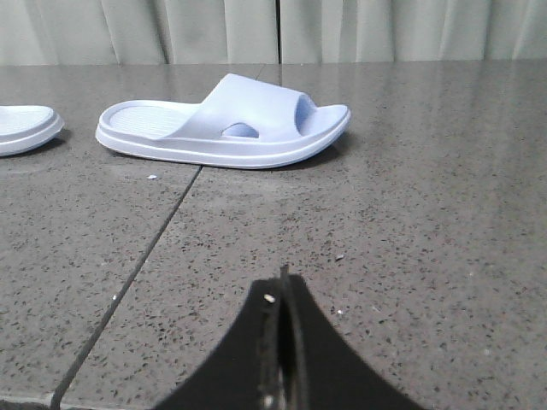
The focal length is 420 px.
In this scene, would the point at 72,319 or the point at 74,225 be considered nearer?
the point at 72,319

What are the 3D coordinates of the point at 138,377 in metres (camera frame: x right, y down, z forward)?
(-0.057, 0.078, 0.182)

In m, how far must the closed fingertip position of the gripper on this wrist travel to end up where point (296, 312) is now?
0.026

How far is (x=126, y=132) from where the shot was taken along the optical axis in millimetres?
380

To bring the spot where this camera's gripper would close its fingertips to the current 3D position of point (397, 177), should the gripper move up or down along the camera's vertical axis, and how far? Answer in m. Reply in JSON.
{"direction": "up", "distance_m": 0.046}

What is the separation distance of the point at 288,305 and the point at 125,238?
20.5cm

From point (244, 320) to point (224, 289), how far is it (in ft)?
0.468

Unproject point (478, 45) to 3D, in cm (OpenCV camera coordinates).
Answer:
(32.9, -23.7, 67.3)

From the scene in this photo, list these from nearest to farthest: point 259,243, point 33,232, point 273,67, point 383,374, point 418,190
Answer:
point 383,374
point 259,243
point 33,232
point 418,190
point 273,67

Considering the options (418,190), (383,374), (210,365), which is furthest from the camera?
(418,190)

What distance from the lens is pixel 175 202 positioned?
31.4 cm

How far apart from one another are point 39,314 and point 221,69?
55.2 cm

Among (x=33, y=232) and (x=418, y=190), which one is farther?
(x=418, y=190)

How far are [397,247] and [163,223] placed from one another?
0.505 feet

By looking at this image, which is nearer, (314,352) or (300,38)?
(314,352)

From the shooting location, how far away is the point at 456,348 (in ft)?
0.618

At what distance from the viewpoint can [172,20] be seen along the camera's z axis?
0.709 metres

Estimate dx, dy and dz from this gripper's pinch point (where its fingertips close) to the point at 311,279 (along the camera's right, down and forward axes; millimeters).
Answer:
(19, 15, 115)

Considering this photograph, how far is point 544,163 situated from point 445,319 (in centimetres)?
21.4

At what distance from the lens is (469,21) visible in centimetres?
65.5

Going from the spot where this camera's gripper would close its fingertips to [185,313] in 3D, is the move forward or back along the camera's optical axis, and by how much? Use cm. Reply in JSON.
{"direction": "forward", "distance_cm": 9.7}

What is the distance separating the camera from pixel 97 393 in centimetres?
17.6

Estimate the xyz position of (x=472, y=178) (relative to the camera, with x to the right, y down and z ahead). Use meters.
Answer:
(0.155, -0.013, 0.326)

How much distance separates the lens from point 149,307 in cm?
21.9

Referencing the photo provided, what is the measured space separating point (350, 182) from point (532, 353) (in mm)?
174

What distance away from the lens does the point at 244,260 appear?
24.9 cm

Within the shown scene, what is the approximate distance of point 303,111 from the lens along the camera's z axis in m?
0.392
